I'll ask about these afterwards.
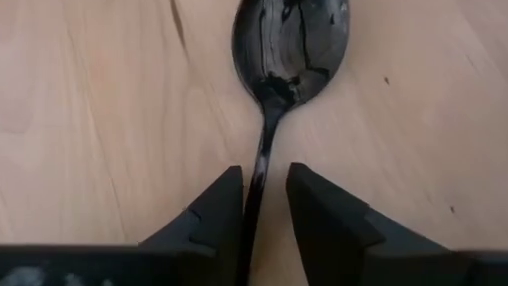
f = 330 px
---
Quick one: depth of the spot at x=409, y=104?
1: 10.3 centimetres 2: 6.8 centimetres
1
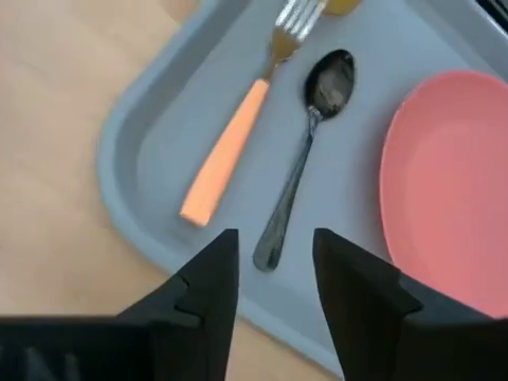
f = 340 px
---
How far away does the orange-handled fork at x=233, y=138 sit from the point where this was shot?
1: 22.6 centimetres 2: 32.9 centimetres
1
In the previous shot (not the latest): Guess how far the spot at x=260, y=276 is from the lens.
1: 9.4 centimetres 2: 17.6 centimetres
1
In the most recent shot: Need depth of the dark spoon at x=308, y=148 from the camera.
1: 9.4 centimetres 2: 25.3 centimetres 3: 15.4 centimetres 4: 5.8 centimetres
2
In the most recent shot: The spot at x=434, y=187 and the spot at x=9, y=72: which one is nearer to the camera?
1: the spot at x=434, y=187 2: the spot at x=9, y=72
2
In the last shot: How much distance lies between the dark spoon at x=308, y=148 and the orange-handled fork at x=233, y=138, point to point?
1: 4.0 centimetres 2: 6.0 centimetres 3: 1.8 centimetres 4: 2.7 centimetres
2
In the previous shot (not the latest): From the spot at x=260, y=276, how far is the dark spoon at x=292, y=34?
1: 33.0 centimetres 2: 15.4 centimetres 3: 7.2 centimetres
3
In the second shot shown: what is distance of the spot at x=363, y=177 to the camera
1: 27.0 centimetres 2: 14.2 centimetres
1
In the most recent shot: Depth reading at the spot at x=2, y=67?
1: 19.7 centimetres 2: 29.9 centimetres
1
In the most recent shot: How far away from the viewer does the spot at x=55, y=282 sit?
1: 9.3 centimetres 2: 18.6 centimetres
2
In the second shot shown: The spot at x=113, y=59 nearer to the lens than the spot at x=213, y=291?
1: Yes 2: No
2
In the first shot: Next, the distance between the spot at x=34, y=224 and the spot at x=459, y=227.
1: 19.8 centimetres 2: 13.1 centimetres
2
